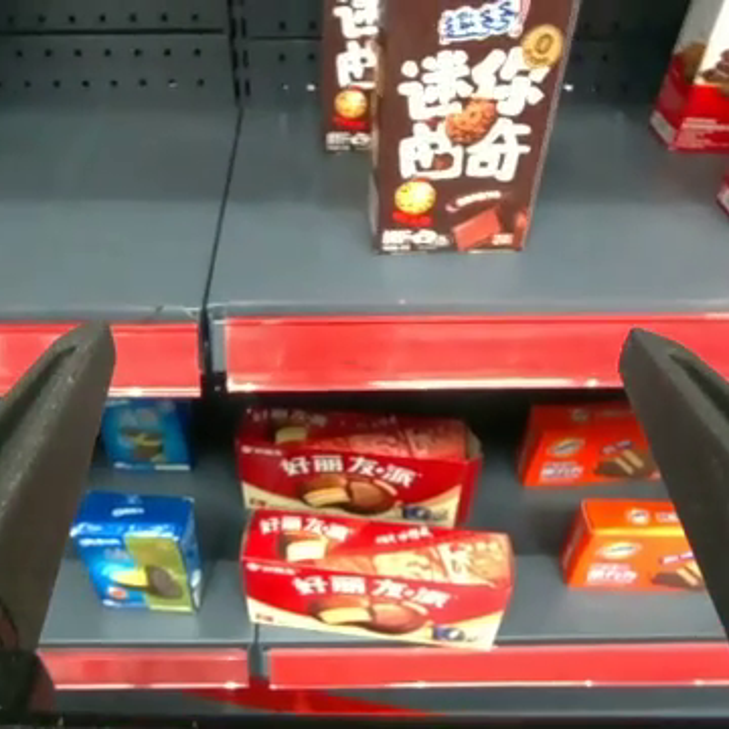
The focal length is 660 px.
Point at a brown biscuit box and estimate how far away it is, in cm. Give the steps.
Position in the image: (470, 57)
Edge pixels: (375, 123), (549, 128)
Span in pixels = √((549 - 375)² + (128 - 123)²) = 174 px
Real span ≈ 9.5 cm
Distance from the camera = focal length · real span / span in pixels = 660 · 9.5 / 174 = 36.0 cm
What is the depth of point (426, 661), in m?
0.647
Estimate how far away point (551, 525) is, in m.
0.738
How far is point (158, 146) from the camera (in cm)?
50.0
